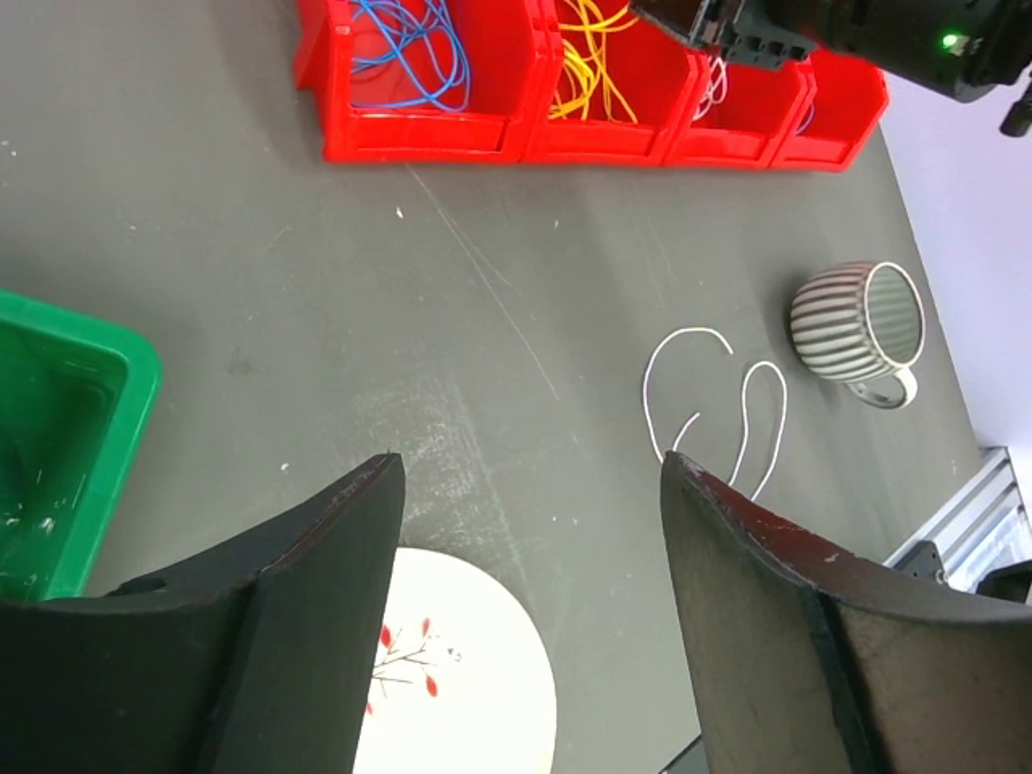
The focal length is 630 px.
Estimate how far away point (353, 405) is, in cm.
34.5
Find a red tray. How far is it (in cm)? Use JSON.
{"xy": [503, 36], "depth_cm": 35.5}
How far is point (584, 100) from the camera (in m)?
0.439
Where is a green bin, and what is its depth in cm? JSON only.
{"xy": [81, 379], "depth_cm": 26.6}
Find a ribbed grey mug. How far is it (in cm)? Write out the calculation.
Pixel: (858, 315)
Edge pixels: (792, 334), (924, 334)
Span in the image = 924 - 792 = 132 px
True span ~ 11.0 cm
Depth = focal length * true span / span in the image = 630 * 11.0 / 132 = 52.5 cm
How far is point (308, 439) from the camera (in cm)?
33.0
